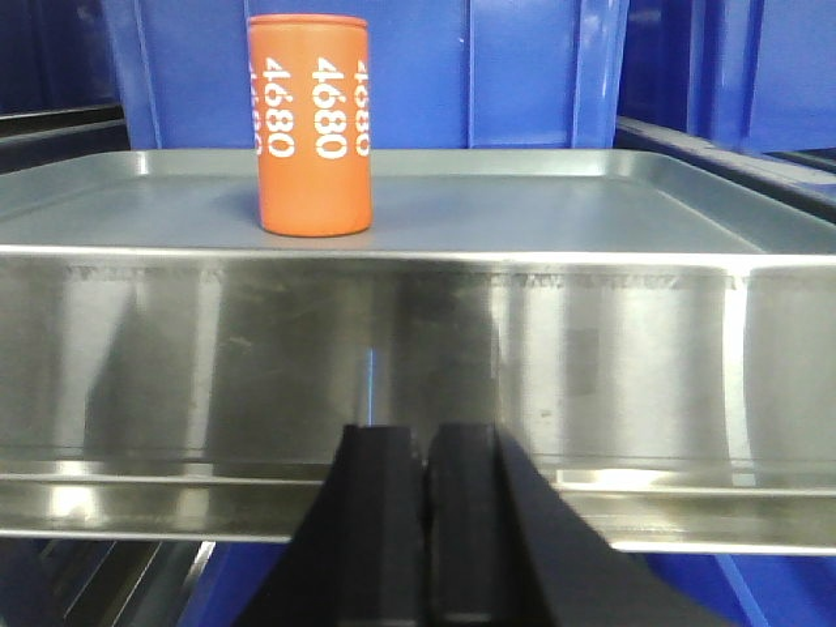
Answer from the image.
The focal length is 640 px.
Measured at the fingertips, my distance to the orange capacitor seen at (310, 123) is 6.2 in.
